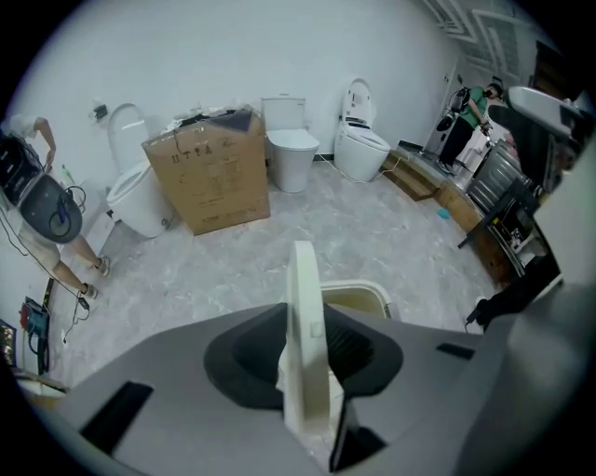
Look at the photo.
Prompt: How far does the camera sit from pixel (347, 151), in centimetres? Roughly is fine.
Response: 124 cm

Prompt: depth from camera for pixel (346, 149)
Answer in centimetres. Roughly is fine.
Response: 124 cm

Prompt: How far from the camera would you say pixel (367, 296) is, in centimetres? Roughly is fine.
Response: 33 cm

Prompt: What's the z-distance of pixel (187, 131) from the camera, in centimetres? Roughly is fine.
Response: 40 cm

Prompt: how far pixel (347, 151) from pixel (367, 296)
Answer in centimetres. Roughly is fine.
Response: 140 cm

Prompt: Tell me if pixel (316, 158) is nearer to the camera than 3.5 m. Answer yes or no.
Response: yes

